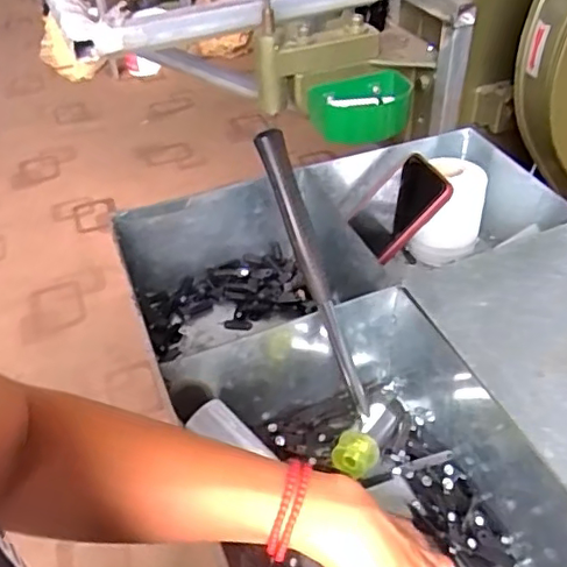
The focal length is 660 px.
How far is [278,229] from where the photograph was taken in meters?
0.72

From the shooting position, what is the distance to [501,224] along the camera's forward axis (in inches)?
28.64

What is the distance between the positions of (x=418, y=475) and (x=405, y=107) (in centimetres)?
54.6

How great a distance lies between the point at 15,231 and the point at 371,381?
177.0cm

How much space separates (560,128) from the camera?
922mm

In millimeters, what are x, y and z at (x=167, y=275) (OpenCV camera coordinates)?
(-124, -9, 704)

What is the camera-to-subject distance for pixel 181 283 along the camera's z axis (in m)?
0.70

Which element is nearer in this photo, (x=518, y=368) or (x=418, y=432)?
(x=518, y=368)

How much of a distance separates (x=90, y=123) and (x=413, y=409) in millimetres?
2408

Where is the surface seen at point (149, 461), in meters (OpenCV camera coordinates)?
(-0.070, 0.094, 0.347)

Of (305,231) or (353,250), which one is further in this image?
(353,250)

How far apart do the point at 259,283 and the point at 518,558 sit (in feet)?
1.17

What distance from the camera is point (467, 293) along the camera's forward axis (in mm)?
522

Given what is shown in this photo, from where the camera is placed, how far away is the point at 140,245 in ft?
2.19

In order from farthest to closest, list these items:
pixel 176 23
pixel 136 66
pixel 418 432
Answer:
pixel 136 66
pixel 176 23
pixel 418 432

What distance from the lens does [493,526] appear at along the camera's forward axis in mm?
489

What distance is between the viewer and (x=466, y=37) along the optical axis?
0.85 meters

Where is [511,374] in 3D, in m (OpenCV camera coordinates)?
(0.162, 0.064, 0.462)

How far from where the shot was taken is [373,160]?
2.356 ft

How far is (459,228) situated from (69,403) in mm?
480

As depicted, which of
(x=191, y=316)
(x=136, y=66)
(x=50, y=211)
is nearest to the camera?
(x=191, y=316)

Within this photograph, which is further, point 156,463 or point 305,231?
point 305,231

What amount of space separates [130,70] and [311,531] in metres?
2.70
